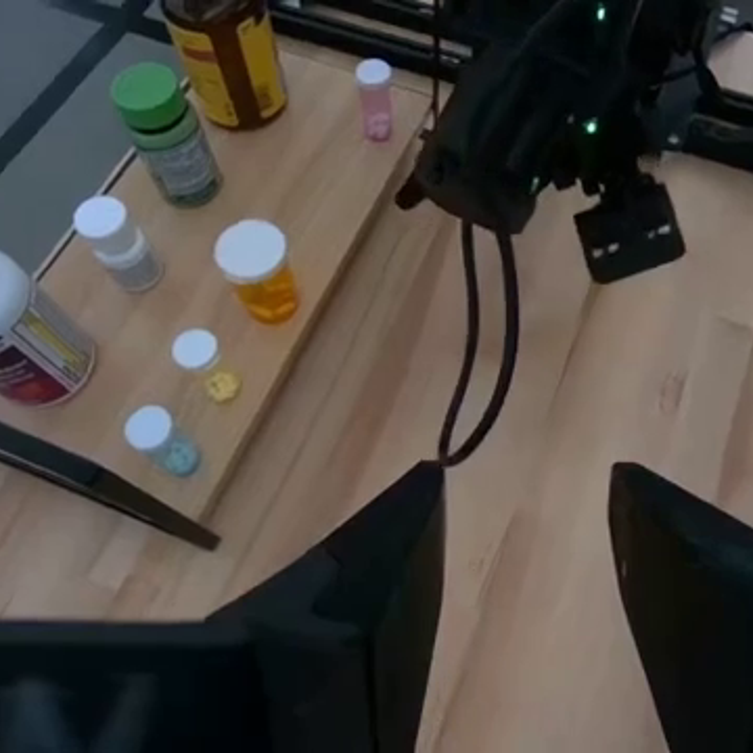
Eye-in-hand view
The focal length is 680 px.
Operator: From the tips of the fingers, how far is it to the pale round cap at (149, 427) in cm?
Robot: 33.8
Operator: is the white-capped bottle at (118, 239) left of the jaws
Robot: Yes
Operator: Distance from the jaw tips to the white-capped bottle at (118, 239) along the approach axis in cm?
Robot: 35.1
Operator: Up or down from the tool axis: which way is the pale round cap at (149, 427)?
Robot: down
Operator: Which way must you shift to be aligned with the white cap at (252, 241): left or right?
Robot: left
